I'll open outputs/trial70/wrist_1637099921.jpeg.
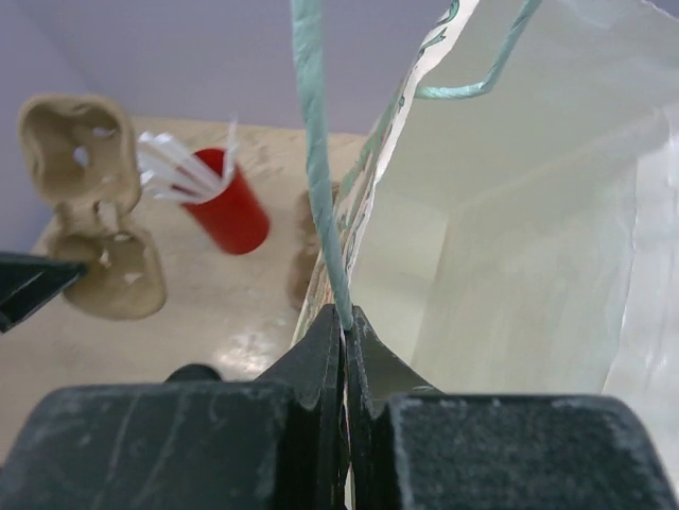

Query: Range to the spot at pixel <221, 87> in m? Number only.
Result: 0.803
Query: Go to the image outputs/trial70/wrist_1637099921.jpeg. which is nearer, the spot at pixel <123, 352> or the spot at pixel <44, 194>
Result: spot at pixel <44, 194>
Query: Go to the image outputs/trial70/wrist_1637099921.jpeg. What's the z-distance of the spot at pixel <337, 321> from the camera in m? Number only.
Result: 0.120
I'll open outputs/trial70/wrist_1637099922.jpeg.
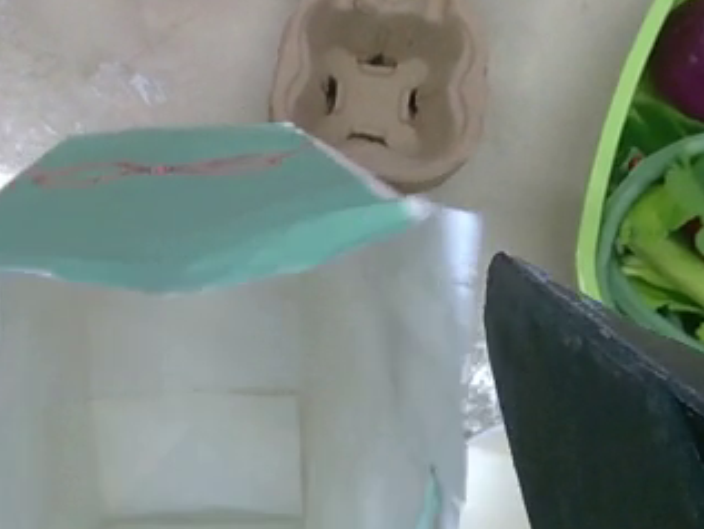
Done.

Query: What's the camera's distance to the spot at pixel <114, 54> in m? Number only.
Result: 0.502
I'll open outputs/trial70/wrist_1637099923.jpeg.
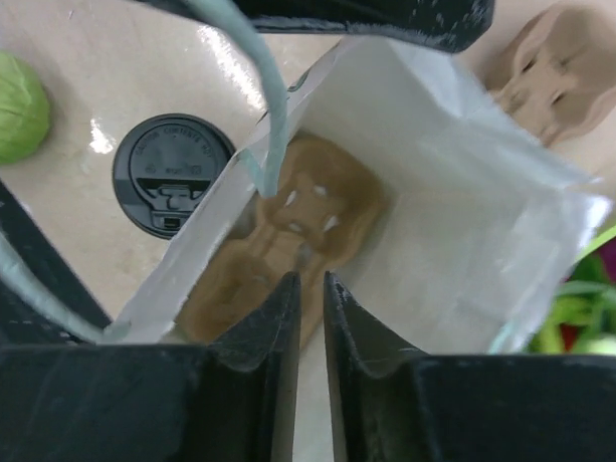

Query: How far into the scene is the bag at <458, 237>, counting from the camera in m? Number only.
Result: 0.222
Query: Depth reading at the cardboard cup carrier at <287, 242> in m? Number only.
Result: 0.344
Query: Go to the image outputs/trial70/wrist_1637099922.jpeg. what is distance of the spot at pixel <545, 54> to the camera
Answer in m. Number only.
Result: 0.521
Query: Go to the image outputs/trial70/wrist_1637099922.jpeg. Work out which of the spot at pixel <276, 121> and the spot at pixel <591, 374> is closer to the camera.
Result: spot at pixel <591, 374>
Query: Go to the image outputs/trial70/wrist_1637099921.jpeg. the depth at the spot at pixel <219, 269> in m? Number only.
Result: 0.716
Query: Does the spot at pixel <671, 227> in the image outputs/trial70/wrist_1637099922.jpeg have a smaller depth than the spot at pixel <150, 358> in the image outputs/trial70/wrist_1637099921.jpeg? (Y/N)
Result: Y
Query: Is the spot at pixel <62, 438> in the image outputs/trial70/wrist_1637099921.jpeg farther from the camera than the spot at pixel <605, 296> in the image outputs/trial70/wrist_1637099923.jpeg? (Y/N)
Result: N
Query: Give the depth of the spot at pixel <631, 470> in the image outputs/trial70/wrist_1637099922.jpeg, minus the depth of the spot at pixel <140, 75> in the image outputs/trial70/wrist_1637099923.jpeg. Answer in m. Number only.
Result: -0.279
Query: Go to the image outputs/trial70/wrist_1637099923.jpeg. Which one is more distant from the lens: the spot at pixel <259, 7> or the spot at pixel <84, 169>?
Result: spot at pixel <84, 169>
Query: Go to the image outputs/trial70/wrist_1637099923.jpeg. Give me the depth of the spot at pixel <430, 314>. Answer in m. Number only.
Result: 0.213
